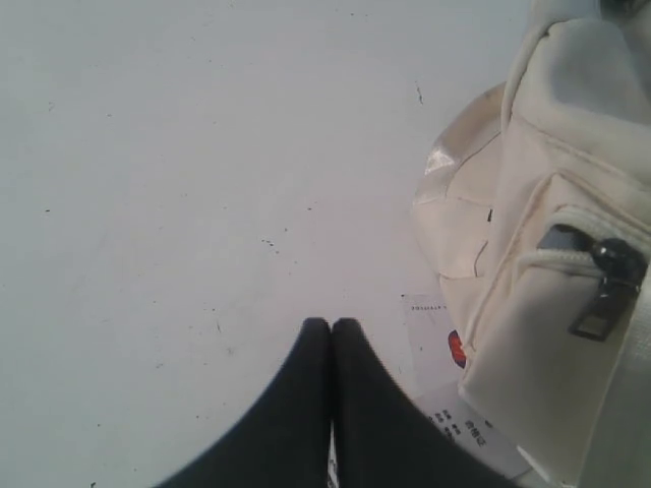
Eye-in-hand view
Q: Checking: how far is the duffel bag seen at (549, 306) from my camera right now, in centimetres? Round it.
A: around 15 centimetres
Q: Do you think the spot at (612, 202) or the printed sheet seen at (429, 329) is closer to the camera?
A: the spot at (612, 202)
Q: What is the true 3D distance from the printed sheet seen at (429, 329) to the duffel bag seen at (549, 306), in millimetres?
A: around 129 millimetres
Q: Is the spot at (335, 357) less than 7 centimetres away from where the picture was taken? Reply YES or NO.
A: NO
